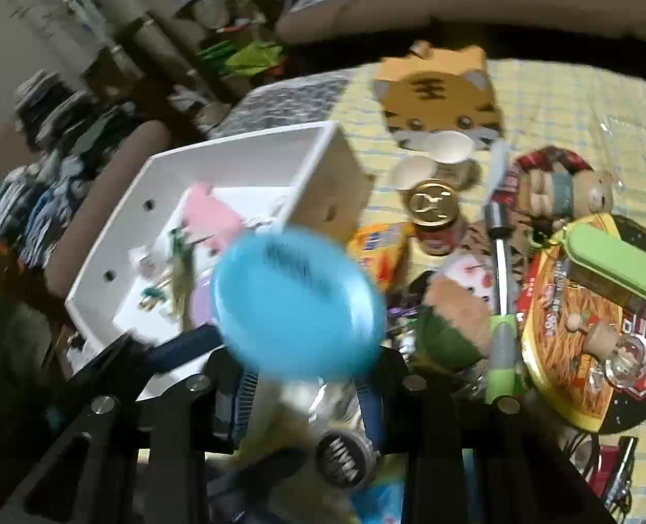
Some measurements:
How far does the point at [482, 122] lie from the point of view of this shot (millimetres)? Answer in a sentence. In camera coordinates, the point at [482, 122] has a depth of 291 millimetres.
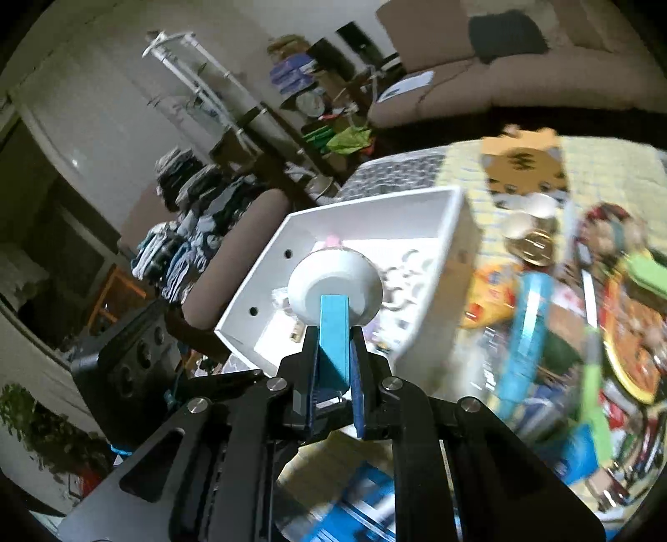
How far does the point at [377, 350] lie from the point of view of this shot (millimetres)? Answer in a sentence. In camera coordinates, the point at [377, 350] has a depth of 303 millimetres.
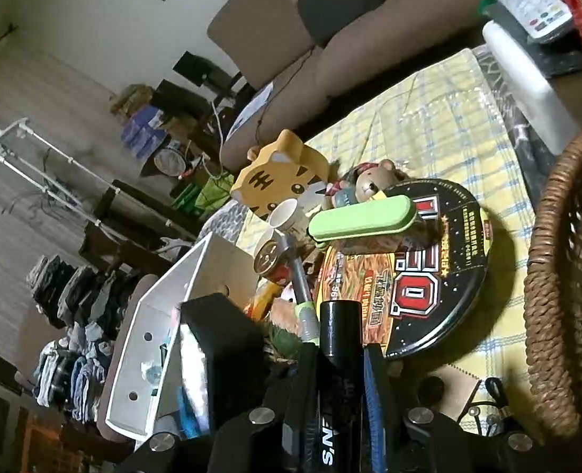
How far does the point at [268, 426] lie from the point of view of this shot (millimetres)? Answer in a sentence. In camera coordinates, the point at [268, 426] has a depth of 69 millimetres.
